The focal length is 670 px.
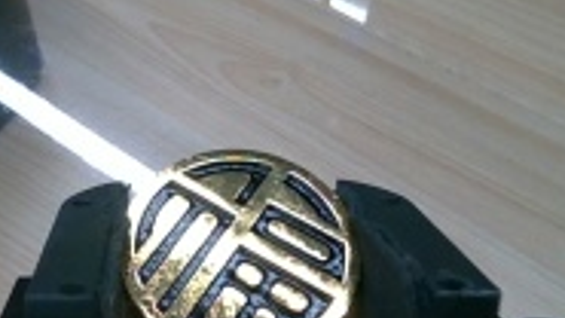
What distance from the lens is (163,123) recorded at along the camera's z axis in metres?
0.269

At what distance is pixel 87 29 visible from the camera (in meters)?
0.295

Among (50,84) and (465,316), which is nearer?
(465,316)

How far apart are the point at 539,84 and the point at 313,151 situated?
10.6 cm

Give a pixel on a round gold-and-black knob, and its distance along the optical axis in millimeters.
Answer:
(239, 264), 88 millimeters

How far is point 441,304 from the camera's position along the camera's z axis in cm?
7.2

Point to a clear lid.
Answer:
[471,81]

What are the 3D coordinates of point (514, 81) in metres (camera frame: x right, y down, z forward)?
(0.097, -0.033, 0.304)

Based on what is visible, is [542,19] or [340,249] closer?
[340,249]

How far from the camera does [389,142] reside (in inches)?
10.89

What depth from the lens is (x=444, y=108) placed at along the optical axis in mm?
290

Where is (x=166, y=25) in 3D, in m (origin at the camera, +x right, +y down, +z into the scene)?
(-0.053, -0.060, 0.301)

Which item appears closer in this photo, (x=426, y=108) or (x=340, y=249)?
(x=340, y=249)

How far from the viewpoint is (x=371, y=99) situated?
28.9cm

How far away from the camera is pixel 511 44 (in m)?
0.316

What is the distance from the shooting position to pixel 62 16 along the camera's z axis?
0.975ft

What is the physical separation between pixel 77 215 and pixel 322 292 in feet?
0.111

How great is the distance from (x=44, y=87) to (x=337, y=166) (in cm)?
12.7
